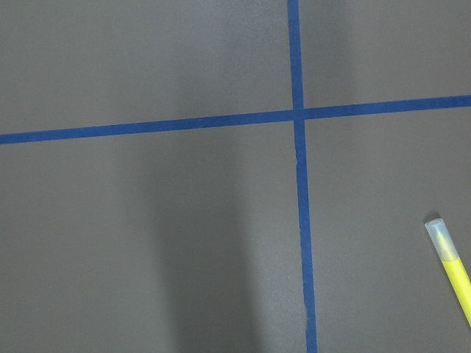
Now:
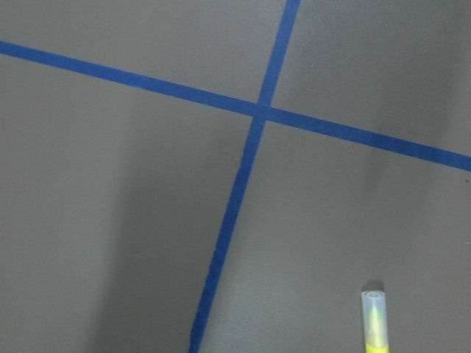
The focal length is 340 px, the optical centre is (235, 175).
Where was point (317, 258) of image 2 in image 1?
[380, 209]
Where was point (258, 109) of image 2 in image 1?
[295, 113]
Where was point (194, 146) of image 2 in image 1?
[256, 158]
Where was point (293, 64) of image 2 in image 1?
[310, 71]
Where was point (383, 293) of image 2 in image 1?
[441, 219]
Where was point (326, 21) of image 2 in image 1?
[324, 30]
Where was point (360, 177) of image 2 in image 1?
[392, 137]
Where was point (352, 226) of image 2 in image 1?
[398, 176]
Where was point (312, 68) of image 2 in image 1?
[326, 68]
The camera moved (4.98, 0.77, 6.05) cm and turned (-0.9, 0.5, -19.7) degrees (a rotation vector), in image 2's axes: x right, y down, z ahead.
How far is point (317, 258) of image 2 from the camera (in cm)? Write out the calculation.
Same point in image 1: (380, 209)
Lens distortion: small
Without the rotation = (380, 209) rotated by (0.9, -0.5, 19.7) degrees = (357, 250)
Shift in x = 357 - 317 = 40 px
Pixels from centre = 357 - 235 = 122 px
Depth = (focal length · move right - pixels from centre · move ahead) / shift = (340 · 4.98 - 122 · 6.05) / 40 = (1693.2 - 738.1) / 40 = 955.1 / 40 = 23.9 cm
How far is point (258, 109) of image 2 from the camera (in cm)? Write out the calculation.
Same point in image 1: (295, 113)
Lens distortion: small
Without the rotation = (295, 113) rotated by (0.9, -0.5, 19.7) degrees = (310, 131)
Shift in x = 310 - 258 = 52 px
Pixels from centre = 310 - 235 = 75 px
Depth = (focal length · move right - pixels from centre · move ahead) / shift = (340 · 4.98 - 75 · 6.05) / 52 = (1693.2 - 453.75) / 52 = 1239.45 / 52 = 23.8 cm
